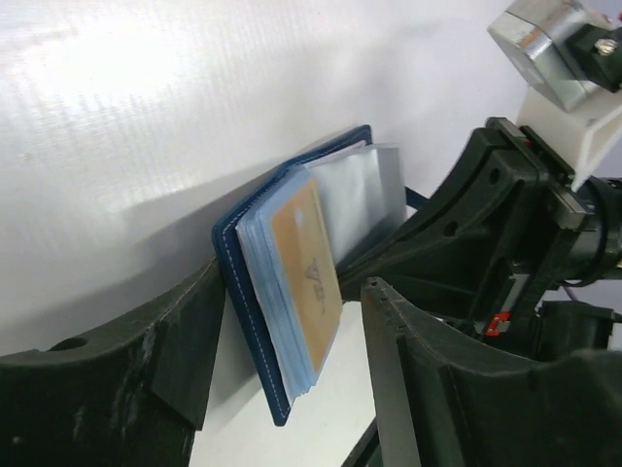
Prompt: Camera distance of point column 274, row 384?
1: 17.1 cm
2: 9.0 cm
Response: 1

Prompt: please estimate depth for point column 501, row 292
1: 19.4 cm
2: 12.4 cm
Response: 1

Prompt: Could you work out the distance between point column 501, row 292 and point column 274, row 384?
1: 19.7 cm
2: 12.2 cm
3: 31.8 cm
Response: 2

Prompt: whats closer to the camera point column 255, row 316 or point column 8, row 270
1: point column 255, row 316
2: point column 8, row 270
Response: 2

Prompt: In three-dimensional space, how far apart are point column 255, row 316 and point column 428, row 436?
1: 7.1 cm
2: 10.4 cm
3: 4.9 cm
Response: 2

